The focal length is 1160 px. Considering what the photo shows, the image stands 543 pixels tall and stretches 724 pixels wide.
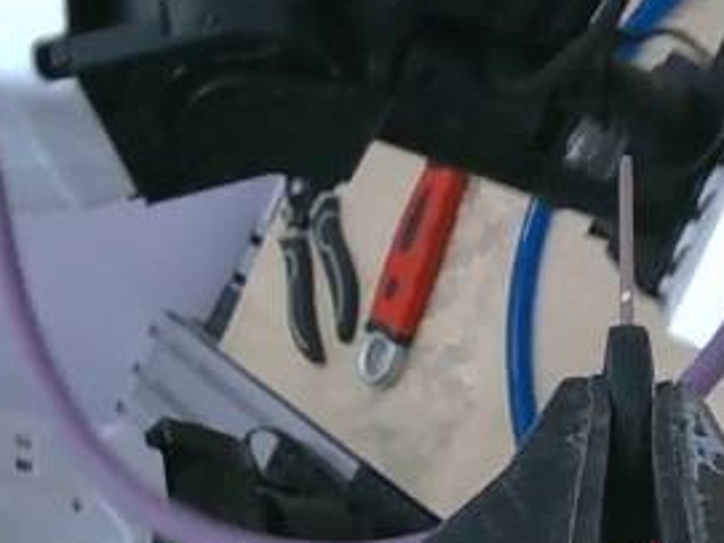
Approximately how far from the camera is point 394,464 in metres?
0.659

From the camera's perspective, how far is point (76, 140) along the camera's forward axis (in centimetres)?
33.1

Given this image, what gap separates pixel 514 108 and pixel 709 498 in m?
0.272

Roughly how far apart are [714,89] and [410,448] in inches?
12.94

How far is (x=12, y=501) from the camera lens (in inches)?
19.76

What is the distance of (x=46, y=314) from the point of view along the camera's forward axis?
2.779ft

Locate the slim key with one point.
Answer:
[626,239]

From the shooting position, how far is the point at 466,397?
0.628 metres

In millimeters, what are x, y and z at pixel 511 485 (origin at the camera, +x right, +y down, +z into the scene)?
(13, 19, 103)

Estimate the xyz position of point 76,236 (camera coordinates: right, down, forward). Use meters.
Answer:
(-0.182, -0.024, 0.841)

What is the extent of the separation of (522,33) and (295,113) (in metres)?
0.068

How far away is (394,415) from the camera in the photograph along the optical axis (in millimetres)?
669

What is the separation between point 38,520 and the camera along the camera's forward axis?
1.670 ft

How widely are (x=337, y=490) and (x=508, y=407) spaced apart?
0.398 ft

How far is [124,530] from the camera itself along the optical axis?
0.529 m
